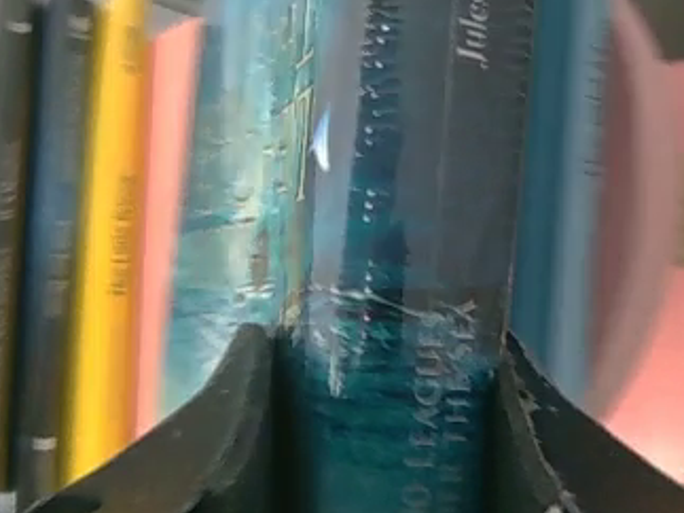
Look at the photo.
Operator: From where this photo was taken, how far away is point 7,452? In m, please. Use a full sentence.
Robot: The camera sees point 7,452 at a depth of 0.319 meters.
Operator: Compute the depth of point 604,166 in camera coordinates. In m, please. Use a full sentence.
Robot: The camera sees point 604,166 at a depth of 0.183 meters.
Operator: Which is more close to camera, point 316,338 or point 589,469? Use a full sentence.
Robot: Of point 316,338 and point 589,469, the lower depth value goes to point 589,469.
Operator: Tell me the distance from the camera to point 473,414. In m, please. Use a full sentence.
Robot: The picture puts point 473,414 at a depth of 0.105 meters.
